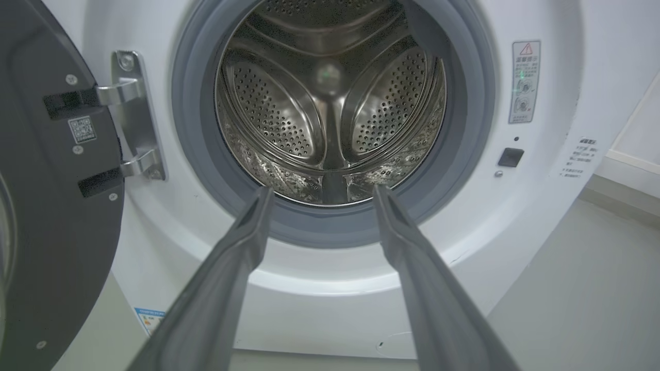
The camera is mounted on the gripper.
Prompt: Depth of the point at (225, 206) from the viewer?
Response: Roughly 32.9 cm

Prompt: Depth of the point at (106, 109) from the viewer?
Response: Roughly 22.3 cm

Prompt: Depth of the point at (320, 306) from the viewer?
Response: Roughly 40.8 cm

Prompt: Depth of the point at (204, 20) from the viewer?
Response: Roughly 22.3 cm

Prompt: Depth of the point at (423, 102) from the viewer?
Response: Roughly 64.1 cm

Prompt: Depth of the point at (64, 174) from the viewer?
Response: Roughly 20.5 cm

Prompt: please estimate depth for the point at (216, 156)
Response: Roughly 31.8 cm

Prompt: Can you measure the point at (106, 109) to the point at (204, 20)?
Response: Roughly 11.9 cm

